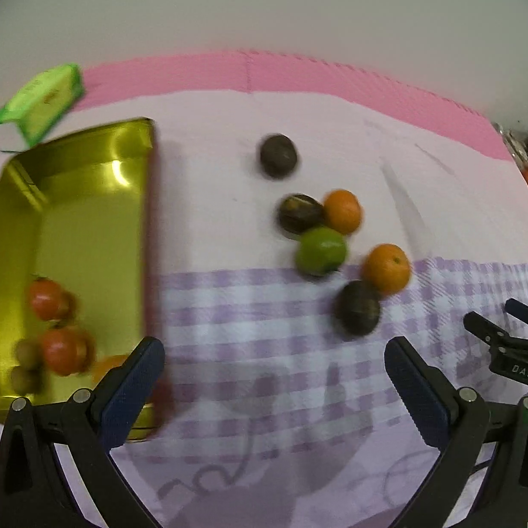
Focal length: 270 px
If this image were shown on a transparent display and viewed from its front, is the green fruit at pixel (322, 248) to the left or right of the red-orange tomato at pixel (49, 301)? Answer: right
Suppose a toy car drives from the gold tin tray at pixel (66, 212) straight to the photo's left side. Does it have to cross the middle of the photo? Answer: no
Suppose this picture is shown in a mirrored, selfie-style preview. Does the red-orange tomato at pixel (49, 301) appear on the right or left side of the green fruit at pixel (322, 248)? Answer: right
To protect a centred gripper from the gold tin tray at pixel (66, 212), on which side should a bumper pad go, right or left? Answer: left
